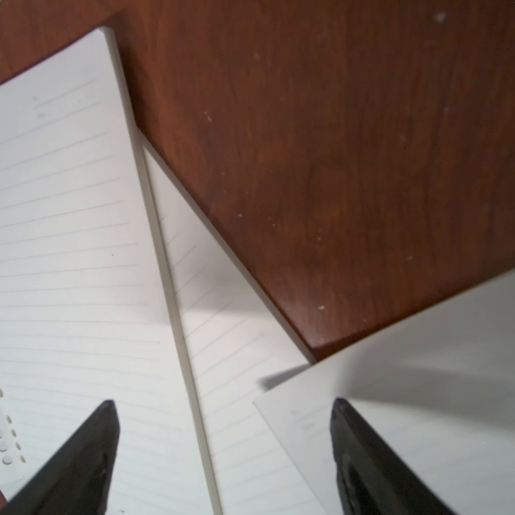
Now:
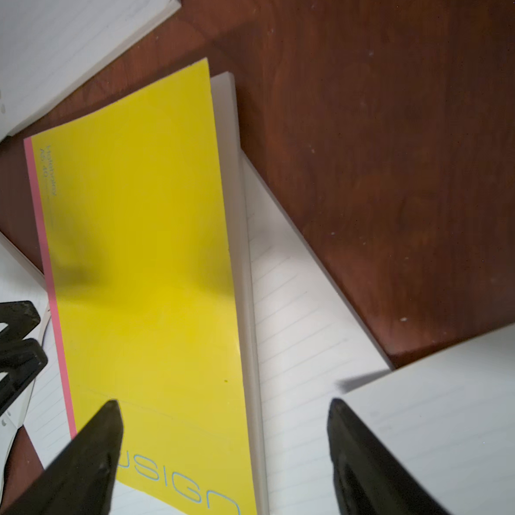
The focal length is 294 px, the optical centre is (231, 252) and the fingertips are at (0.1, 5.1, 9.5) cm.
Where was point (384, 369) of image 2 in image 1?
[303, 364]
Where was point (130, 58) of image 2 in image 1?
[1, 18]
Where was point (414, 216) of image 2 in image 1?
[323, 189]
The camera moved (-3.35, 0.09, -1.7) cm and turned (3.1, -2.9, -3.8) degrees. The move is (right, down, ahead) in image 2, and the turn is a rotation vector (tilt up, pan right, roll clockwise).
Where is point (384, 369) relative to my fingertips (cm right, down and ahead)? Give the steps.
In image 1: (303, 364)
Lens distortion: small
With the camera's turn undone = (303, 364) rotated by (-3.1, 2.9, 3.8) degrees = (312, 390)
Parallax in x = 312 - 384 = -72 px
Pixels from centre = 312 - 231 = 81 px
Depth = (focal length · move right - pixels from centre · move ahead) / parallax = (294 · (-3.35) - 81 · (-1.7)) / (-72) = (-984.9 - (-137.7)) / (-72) = -847.2 / (-72) = 11.8 cm
Right of the camera ≈ 6.2 cm
Down from the camera ≈ 4.4 cm
Offset = (right, down, depth) - fingertips = (6.2, 4.4, 11.8) - (0.1, 5.1, 9.5) = (6.1, -0.7, 2.3) cm
Between the fingers? no
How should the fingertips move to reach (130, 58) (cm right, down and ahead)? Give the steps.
In image 1: (1, 18)
Lens distortion: small
With the camera's turn undone = (1, 18) rotated by (-3.1, 2.9, 3.8) degrees = (47, 37)
Parallax in x = 47 - 130 = -83 px
Pixels from centre = 47 - 231 = -184 px
Depth = (focal length · move right - pixels from centre · move ahead) / parallax = (294 · (-3.35) - (-184) · (-1.7)) / (-83) = (-984.9 - 312.8) / (-83) = -1297.7 / (-83) = 15.6 cm
Right of the camera ≈ -5.4 cm
Down from the camera ≈ -9.6 cm
Offset = (right, down, depth) - fingertips = (-5.4, -9.6, 15.6) - (0.1, 5.1, 9.5) = (-5.5, -14.7, 6.1) cm
Between the fingers? no
